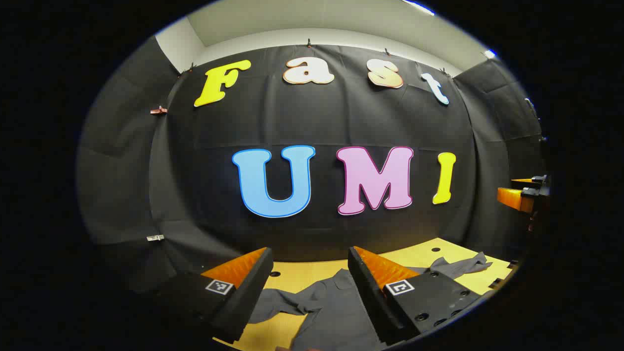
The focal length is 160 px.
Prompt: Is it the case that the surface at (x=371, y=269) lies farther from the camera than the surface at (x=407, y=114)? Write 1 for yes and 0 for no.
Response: 0

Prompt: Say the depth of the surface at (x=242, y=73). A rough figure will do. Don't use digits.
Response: Sixty centimetres

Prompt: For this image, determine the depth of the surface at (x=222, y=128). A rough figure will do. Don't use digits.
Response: Fifty-nine centimetres

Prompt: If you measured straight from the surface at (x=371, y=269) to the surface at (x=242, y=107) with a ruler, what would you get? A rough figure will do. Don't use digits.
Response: Seventy-four centimetres

